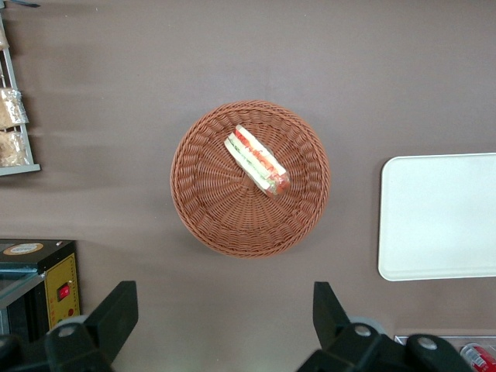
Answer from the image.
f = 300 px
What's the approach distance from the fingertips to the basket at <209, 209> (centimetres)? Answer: The basket at <209, 209>: 43.5 centimetres.
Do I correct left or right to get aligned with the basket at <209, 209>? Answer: From what I can see, left.
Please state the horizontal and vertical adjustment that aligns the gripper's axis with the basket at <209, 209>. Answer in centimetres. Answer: You'd move 6.6 centimetres left and 5.9 centimetres down.
